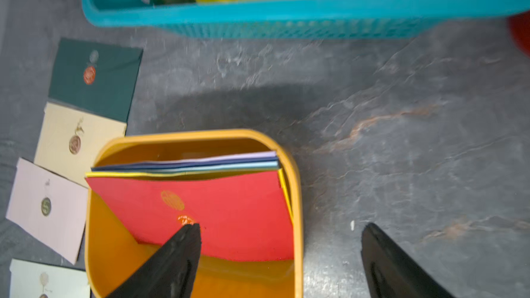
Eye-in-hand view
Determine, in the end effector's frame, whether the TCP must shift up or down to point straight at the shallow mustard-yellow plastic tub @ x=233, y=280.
down
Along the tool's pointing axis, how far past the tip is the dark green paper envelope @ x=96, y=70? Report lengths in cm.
about 27.8 centimeters
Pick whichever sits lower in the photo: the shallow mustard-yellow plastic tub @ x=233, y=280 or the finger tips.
the shallow mustard-yellow plastic tub @ x=233, y=280
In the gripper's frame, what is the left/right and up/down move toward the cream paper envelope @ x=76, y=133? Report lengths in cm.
left by 35.7 centimeters and down by 8.6 centimeters
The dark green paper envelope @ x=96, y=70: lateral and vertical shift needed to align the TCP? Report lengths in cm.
left by 32.1 centimeters and up by 0.5 centimeters
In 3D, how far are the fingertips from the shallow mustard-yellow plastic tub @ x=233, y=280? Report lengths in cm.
about 18.5 centimeters
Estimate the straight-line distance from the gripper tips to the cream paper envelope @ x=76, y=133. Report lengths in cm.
about 43.6 centimeters
